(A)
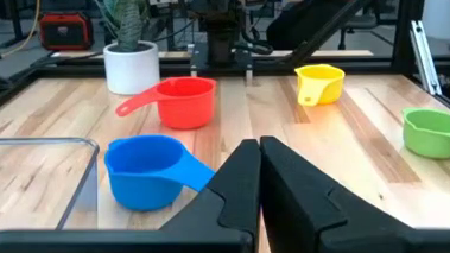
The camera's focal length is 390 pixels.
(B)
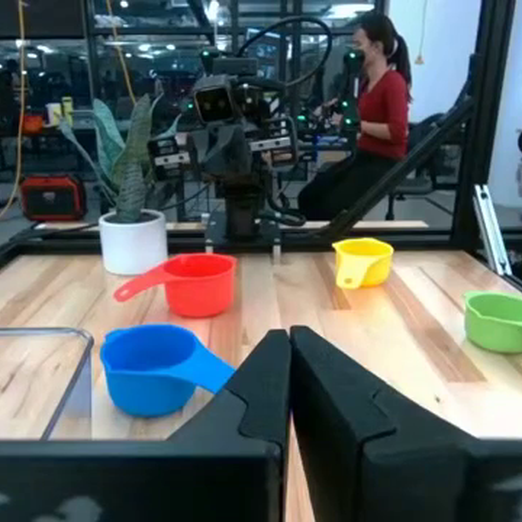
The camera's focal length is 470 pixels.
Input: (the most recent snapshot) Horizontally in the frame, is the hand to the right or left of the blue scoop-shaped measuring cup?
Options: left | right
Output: right
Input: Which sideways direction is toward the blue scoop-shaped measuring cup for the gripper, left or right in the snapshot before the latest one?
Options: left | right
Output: left
